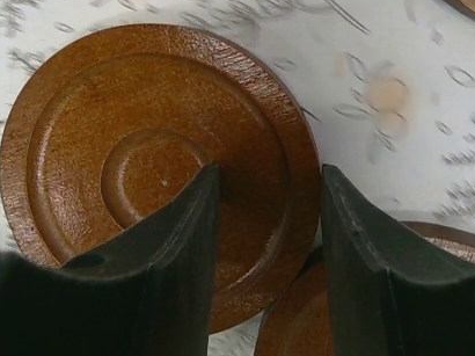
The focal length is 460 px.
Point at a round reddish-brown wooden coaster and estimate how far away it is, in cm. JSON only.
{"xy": [139, 104], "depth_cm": 14.7}
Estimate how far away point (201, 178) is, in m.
0.130
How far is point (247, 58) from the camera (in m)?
0.139
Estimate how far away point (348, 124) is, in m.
0.153
